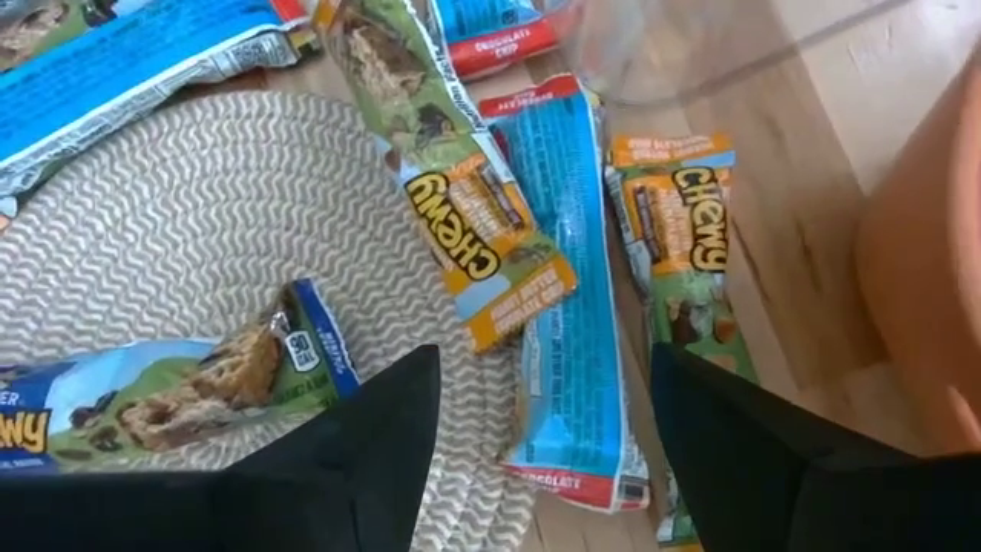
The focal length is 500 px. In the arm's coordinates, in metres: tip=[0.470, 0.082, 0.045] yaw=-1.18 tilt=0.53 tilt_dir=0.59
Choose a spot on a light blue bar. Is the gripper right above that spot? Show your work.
Light blue bar: at (578, 368)
Spot straight below the gripper: (553, 360)
Offset right in the picture ~ 0.008 m
Offset up in the picture ~ -0.002 m
Picture right, in the arm's axes = (cos(yaw), sin(yaw)) = (cos(-1.18), sin(-1.18)) = (0.381, -0.925)
Picture up, in the arm's axes = (-sin(yaw), cos(yaw)) = (0.925, 0.381)
Move = offset right * picture right + offset up * picture up = 0.008 * (0.381, -0.925) + (-0.002) * (0.925, 0.381) = (0.001, -0.008) m
Target = tip + move = (0.470, 0.082) + (0.001, -0.008) = (0.471, 0.074) m
Length of the move = sqrt(0.001**2 + (-0.008)**2) = 0.008 m
Lined up (within 0.02 m)? 0.008 < 0.02, so yes
